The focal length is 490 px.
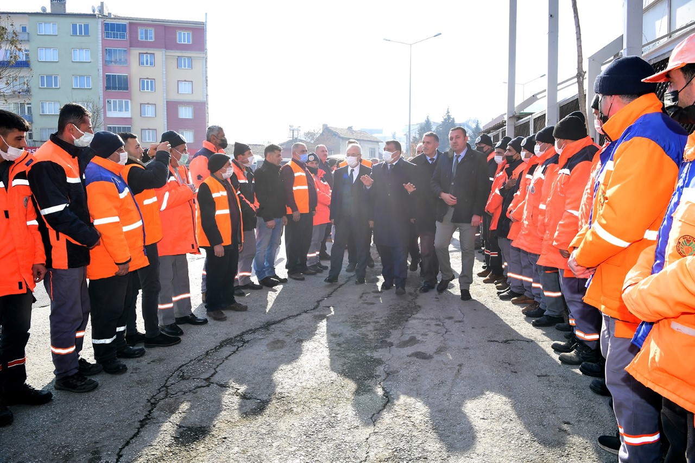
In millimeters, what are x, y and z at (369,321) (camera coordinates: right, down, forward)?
(258, 1050, 5699)

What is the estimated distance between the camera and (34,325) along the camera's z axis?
18.1 feet

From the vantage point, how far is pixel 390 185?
728 cm

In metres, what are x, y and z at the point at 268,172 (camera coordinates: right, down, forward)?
(-1.29, -0.97, 7.97)

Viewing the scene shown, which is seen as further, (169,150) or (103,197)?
(169,150)

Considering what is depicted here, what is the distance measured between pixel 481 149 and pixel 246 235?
15.0 ft

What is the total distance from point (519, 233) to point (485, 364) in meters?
1.95

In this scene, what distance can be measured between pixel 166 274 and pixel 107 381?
4.89ft

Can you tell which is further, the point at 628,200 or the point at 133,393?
the point at 133,393

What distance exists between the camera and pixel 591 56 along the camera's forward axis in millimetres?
7691

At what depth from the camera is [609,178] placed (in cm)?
246

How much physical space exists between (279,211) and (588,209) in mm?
5677

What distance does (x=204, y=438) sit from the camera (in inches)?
122

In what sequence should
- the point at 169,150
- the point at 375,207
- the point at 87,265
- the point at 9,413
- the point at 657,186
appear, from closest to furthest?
the point at 657,186
the point at 9,413
the point at 87,265
the point at 169,150
the point at 375,207

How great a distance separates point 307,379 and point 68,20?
55.3m

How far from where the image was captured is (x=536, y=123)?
10492 mm

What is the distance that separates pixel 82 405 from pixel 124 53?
52.0m

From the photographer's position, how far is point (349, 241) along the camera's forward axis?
30.6ft

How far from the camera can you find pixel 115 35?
47781 mm

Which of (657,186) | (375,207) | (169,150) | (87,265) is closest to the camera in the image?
(657,186)

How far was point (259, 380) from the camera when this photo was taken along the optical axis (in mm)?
3977

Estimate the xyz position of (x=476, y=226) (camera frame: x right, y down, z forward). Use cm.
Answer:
(178, -7, 673)

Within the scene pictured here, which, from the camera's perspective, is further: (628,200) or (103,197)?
(103,197)
